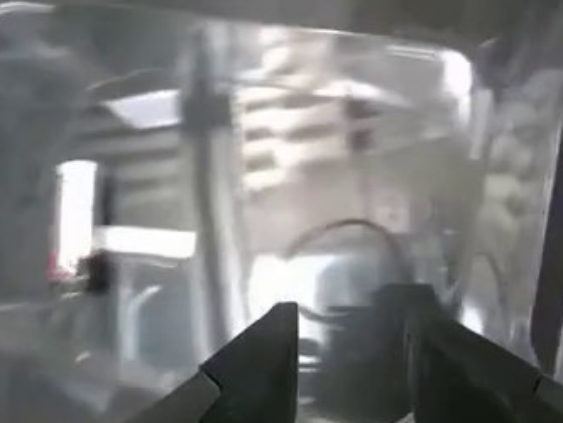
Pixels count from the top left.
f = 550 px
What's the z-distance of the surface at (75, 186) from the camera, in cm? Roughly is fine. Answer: Approximately 23 cm.
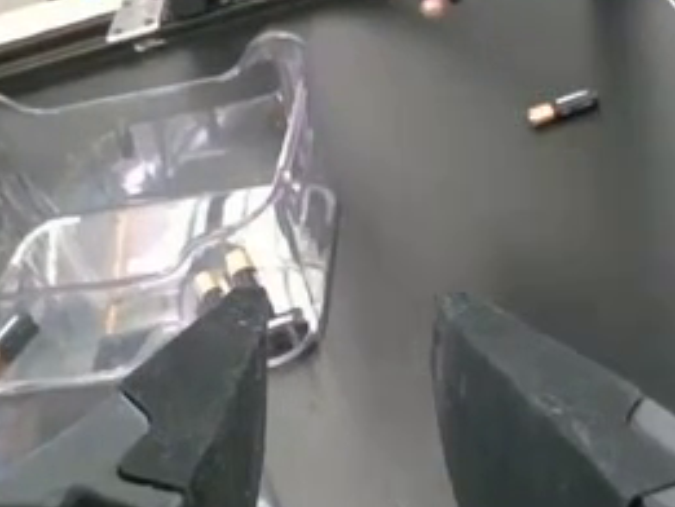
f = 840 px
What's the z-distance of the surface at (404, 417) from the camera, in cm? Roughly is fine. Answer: Approximately 42 cm.
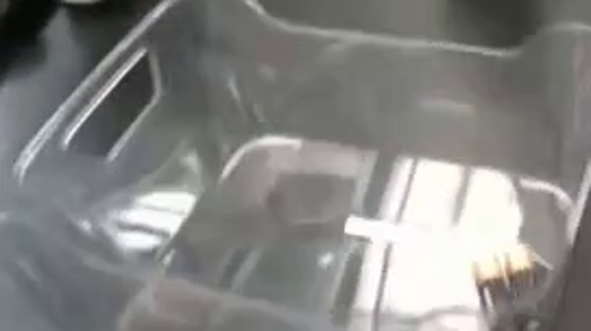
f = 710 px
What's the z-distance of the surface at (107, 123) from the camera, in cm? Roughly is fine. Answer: Approximately 42 cm.
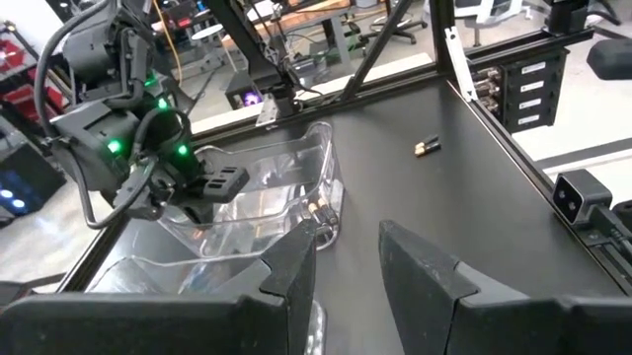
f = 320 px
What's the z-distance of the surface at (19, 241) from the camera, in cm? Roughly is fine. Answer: Approximately 272 cm.
